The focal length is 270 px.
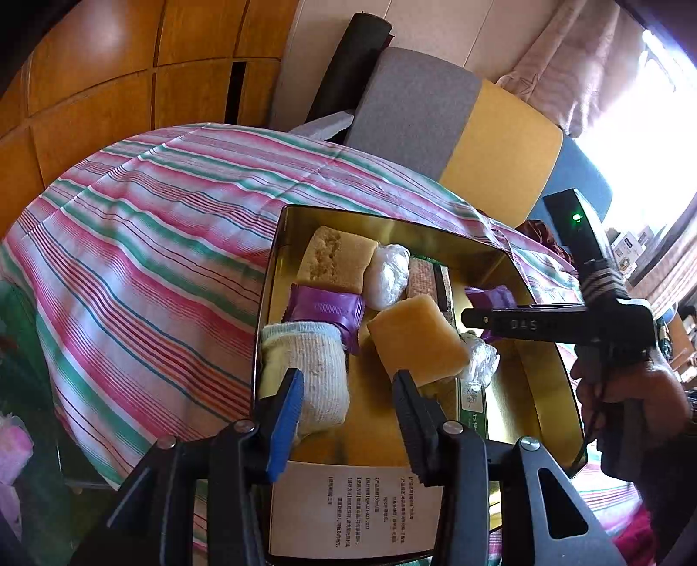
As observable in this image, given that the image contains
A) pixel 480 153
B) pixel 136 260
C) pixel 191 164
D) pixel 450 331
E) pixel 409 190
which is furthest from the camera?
pixel 480 153

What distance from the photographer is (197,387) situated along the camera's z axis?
0.532 feet

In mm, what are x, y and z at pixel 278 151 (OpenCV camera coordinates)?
(-123, -276, 414)

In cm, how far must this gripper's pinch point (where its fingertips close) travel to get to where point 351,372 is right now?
7.6

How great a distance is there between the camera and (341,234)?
0.25m

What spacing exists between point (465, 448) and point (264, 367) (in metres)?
0.12

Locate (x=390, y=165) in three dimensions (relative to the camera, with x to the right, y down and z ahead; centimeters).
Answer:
(8.1, -25.6, 44.2)

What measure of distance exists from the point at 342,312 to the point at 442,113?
911 millimetres

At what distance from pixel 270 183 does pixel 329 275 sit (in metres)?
0.21

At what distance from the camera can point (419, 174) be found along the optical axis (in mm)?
445

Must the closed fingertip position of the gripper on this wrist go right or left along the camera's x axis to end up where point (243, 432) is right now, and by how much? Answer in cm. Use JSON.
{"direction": "left", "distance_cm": 3.2}

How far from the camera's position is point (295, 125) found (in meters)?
1.11

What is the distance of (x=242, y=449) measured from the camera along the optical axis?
0.07 metres

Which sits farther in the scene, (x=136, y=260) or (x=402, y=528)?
(x=136, y=260)

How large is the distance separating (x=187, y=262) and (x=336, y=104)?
0.96 meters

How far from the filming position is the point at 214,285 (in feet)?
0.72

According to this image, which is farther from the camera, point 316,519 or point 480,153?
point 480,153

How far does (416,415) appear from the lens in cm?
8.4

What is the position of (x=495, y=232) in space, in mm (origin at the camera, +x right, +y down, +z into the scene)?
(276, -134, 429)

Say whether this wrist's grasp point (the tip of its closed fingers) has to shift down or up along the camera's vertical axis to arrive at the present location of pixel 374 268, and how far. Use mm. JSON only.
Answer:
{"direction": "up", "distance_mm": 67}

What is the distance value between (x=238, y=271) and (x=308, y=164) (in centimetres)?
26.7

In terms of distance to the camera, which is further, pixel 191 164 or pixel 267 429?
pixel 191 164

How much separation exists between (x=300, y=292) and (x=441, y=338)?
0.374 feet

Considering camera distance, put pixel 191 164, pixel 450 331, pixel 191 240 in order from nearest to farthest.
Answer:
pixel 450 331
pixel 191 240
pixel 191 164

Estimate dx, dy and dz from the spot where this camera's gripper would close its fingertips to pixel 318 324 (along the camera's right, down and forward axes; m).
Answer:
(-0.018, -0.022, 0.044)

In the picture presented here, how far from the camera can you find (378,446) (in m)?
0.17

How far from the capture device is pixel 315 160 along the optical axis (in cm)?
41.9
